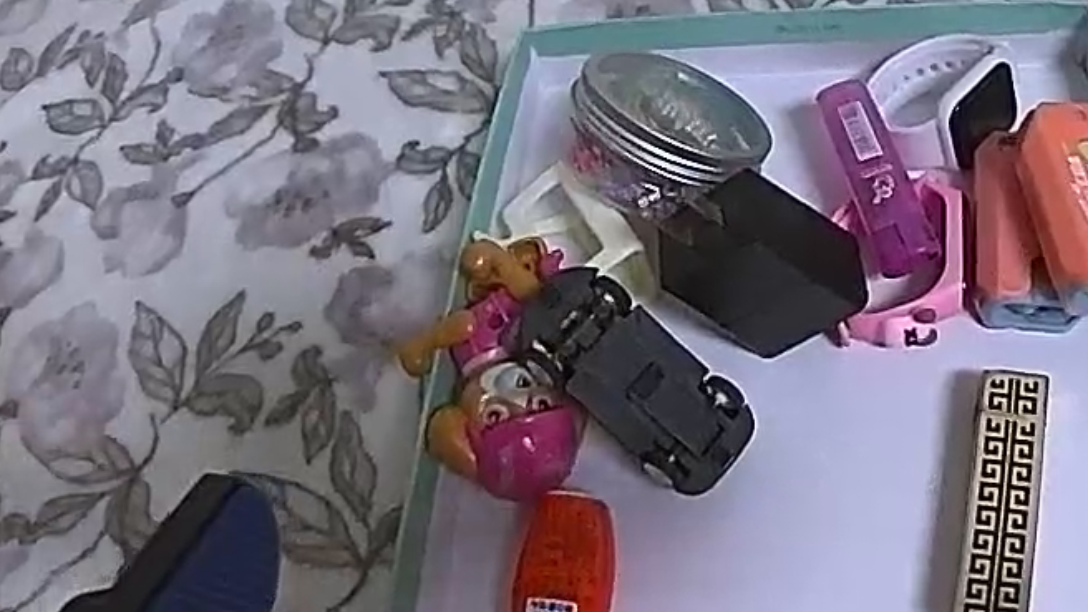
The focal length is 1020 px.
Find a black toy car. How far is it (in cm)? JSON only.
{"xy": [650, 382], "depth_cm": 28.8}
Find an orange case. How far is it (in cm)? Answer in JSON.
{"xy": [1082, 204], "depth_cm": 29.8}
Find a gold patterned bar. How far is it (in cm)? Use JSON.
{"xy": [994, 498], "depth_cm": 26.8}
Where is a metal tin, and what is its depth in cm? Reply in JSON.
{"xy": [670, 121], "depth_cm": 33.4}
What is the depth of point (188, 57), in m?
0.484
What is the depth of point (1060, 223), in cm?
29.7
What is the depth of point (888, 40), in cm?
40.0
